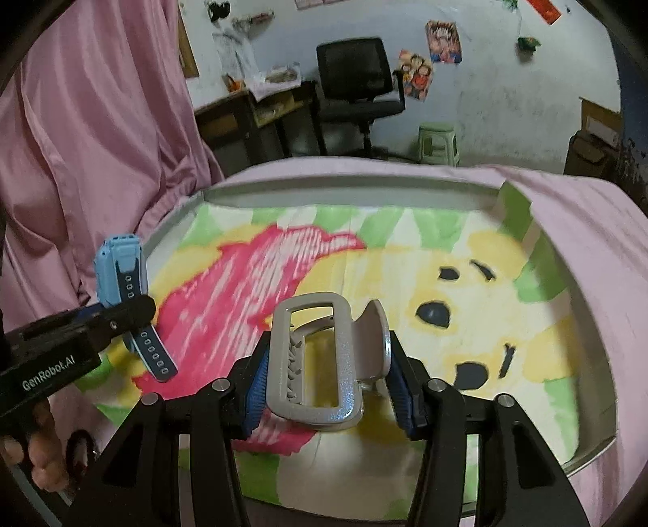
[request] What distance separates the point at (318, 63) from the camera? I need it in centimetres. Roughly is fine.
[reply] 119 cm or so.
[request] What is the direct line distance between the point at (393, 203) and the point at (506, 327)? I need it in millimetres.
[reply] That's roughly 156 mm.
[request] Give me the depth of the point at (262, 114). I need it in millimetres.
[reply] I'd estimate 781 mm.
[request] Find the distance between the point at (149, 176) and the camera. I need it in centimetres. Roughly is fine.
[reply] Roughly 58 cm from the viewpoint.
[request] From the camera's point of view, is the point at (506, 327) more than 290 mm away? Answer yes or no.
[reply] No.
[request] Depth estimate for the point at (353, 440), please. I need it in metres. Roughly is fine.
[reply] Somewhere near 0.09 m.
